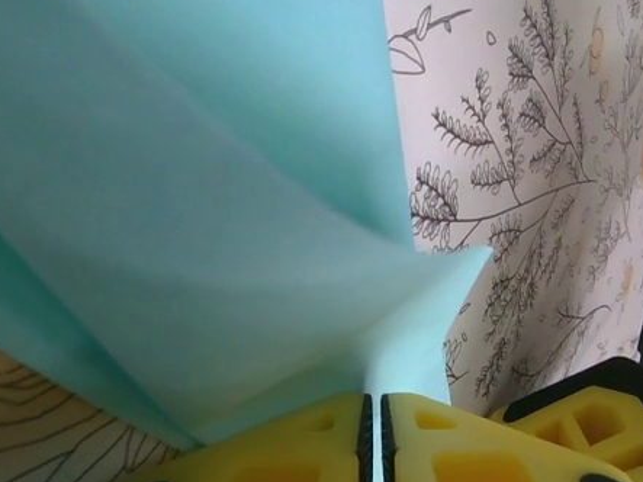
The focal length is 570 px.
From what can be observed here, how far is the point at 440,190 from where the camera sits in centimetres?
11.1

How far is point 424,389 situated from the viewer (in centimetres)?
11.4

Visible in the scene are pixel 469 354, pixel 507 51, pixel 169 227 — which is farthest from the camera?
pixel 469 354

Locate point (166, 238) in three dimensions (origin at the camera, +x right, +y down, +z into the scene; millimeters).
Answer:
(-17, 0, 62)

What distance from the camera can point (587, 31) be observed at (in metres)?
0.152

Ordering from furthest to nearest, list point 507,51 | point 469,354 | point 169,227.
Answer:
point 469,354, point 507,51, point 169,227

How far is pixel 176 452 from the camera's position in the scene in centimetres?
7.7

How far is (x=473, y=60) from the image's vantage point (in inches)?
4.29

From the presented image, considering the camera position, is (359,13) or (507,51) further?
(507,51)

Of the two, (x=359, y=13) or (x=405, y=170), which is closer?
(x=359, y=13)

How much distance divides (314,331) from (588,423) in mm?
100

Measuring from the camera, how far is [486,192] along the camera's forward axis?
12.7 cm

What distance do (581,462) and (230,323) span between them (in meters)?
0.045

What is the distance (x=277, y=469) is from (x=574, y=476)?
0.035m

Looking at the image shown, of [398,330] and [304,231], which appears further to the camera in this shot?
[398,330]

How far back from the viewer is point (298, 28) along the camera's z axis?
0.233ft

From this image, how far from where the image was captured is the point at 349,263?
83 millimetres

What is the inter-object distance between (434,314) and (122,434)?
2.29 inches

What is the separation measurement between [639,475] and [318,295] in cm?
9.4

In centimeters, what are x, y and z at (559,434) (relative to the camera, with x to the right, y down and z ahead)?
(6.2, 5.0, 14.4)

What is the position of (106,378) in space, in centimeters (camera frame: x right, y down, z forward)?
(-2.4, 1.5, 6.5)

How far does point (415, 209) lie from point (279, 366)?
0.042m

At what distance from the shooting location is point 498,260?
140 mm
